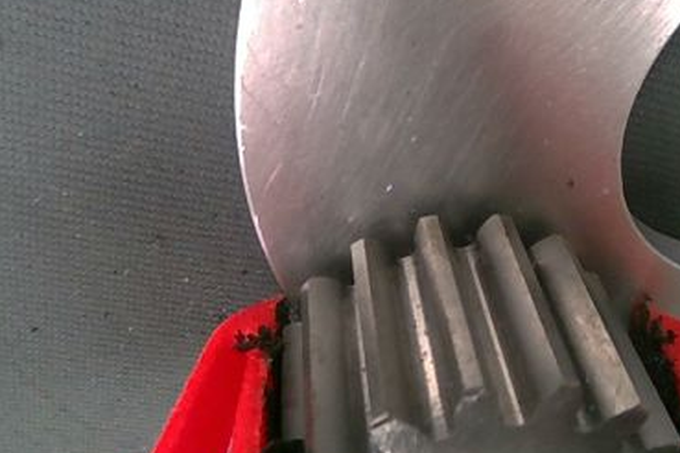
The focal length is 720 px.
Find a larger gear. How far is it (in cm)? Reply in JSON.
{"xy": [480, 418], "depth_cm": 6.9}
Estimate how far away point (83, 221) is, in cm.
9.0
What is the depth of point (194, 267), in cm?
9.5
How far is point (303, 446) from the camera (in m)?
0.072
